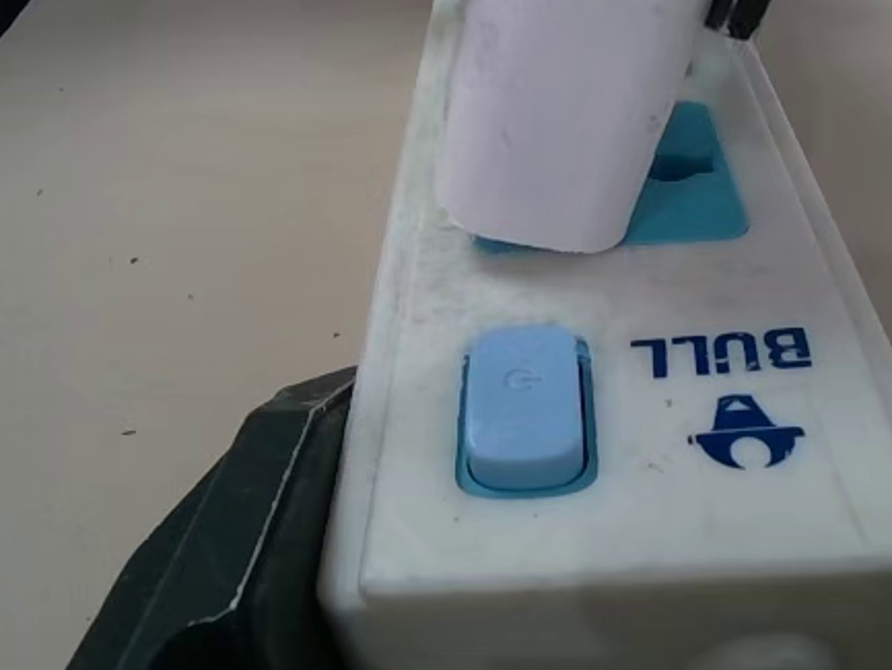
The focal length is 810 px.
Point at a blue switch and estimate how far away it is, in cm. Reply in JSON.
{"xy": [526, 413], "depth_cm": 7.4}
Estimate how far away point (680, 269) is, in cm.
9.2
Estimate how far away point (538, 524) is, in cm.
6.9
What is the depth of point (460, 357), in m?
0.08
